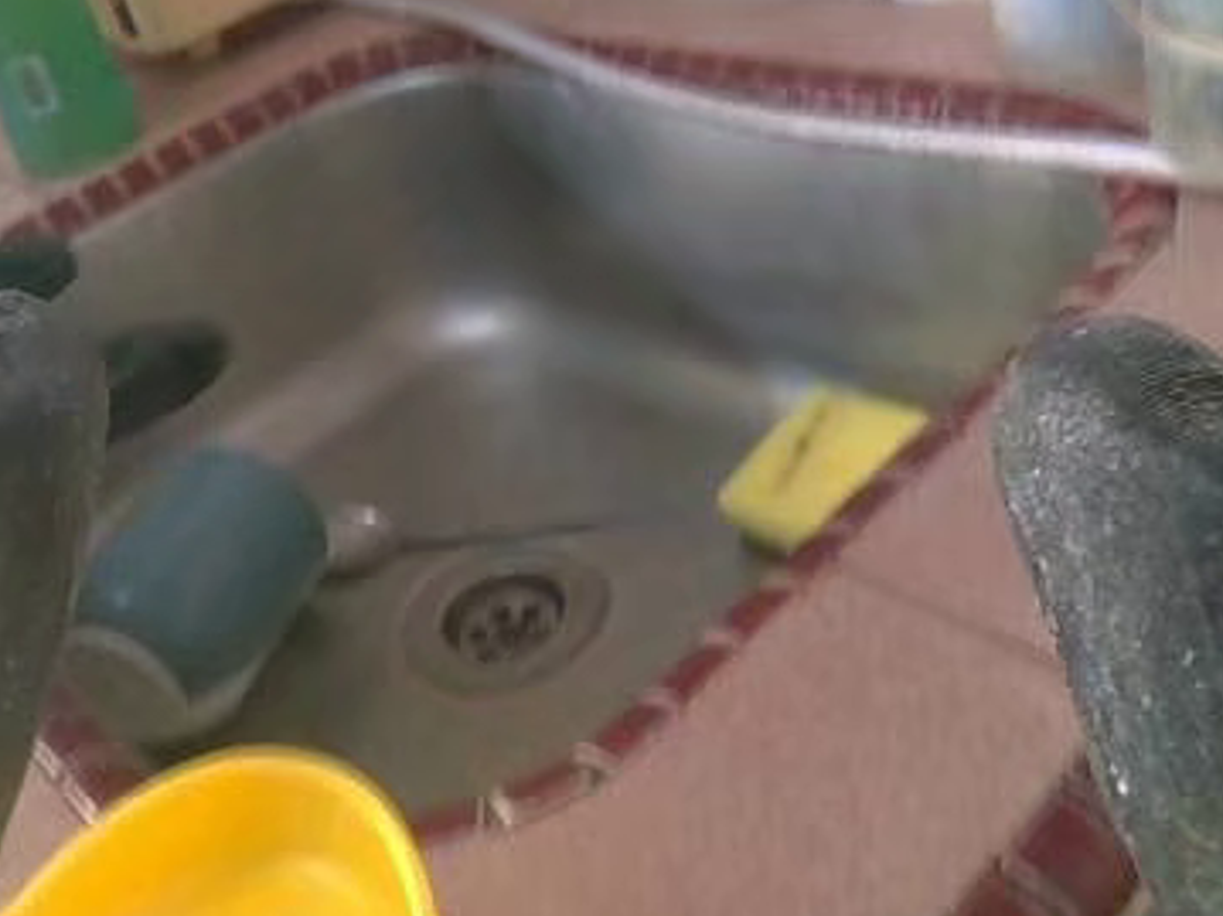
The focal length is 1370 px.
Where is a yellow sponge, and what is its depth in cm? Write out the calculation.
Location: (843, 434)
Edge pixels: (744, 531), (876, 398)
Size in the image = √((876 - 744)² + (531 - 398)²) = 187 px
Physical size ≈ 7.2 cm
Distance from the camera = focal length · physical size / size in the image = 1370 · 7.2 / 187 = 52.7 cm
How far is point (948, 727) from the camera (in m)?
0.245
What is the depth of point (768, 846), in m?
0.234
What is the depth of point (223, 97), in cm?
66.7
